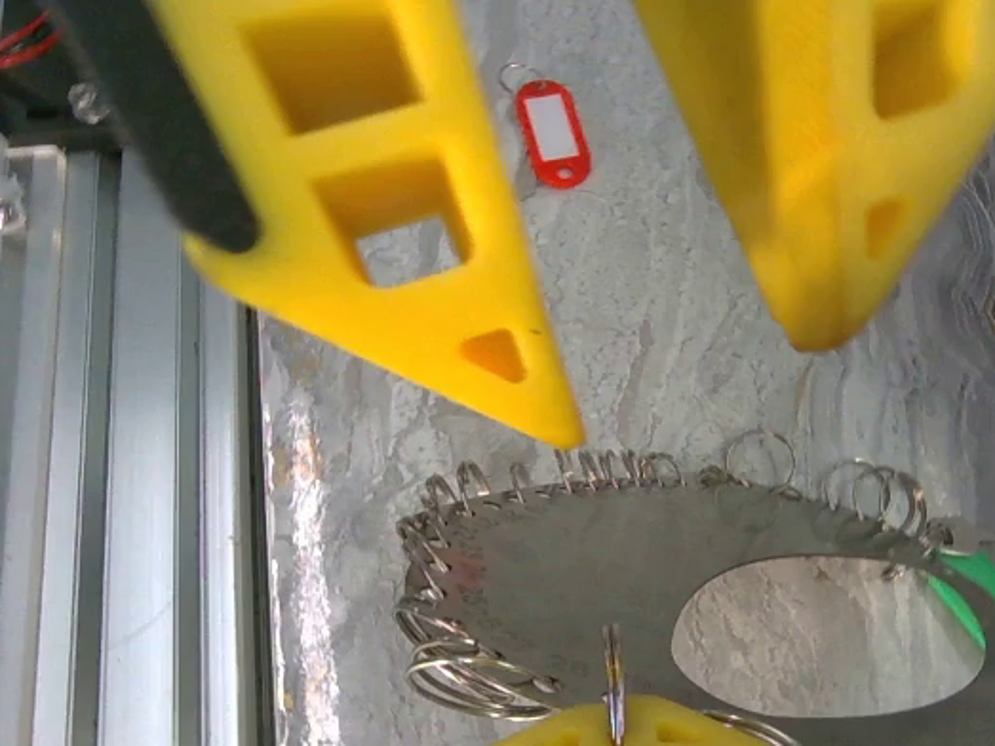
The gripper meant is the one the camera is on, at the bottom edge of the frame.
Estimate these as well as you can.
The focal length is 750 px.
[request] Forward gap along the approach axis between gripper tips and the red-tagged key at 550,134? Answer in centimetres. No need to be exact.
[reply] 24
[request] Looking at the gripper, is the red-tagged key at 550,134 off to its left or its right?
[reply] left
